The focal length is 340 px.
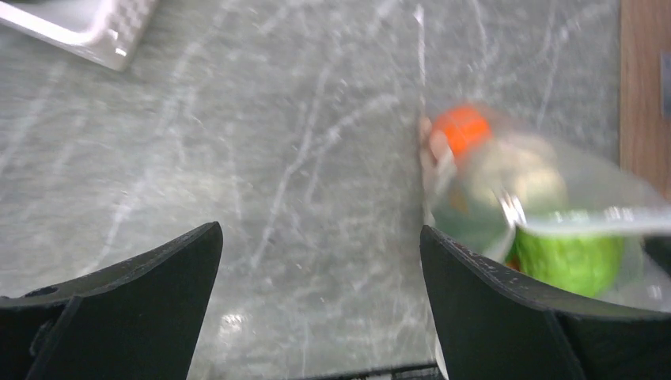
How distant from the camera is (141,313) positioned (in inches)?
3.44

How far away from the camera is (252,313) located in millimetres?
346

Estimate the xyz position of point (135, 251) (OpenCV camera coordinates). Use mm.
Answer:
(-188, 56, 320)

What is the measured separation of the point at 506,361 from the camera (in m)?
0.075

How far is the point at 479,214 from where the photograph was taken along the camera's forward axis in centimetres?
25.6

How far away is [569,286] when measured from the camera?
0.239 m

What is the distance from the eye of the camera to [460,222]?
278 millimetres

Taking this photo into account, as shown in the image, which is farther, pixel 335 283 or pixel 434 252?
pixel 335 283

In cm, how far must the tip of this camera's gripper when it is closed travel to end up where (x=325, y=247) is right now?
22.6

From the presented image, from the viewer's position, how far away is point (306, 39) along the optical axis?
377mm

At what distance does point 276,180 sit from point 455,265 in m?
0.275

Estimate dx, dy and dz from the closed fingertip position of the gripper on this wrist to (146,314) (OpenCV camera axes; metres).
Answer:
(-0.044, 0.015, -0.060)

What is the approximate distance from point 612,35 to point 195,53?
59.2 cm

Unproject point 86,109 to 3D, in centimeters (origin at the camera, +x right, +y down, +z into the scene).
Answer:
(-23.1, -7.7, 31.5)

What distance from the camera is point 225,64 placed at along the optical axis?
351mm

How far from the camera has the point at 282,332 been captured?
35.3cm

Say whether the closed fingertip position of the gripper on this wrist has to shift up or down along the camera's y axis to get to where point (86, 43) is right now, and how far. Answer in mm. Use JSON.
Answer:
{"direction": "up", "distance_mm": 126}

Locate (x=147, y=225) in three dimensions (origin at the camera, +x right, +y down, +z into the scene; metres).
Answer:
(-0.178, 0.032, 0.324)

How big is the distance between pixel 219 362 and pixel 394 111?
32.9cm

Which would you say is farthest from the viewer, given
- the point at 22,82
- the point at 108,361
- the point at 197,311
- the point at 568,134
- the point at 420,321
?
the point at 568,134

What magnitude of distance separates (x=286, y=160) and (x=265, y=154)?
0.022m

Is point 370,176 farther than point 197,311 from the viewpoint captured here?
Yes

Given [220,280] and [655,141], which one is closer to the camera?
[220,280]

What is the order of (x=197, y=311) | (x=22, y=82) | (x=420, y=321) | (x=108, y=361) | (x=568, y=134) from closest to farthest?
(x=108, y=361)
(x=197, y=311)
(x=22, y=82)
(x=420, y=321)
(x=568, y=134)

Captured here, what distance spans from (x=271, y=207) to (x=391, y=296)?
0.555ft

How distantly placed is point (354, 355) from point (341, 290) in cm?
7.2

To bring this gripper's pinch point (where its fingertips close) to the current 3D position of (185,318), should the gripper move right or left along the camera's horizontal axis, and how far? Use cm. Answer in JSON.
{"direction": "left", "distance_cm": 4.4}
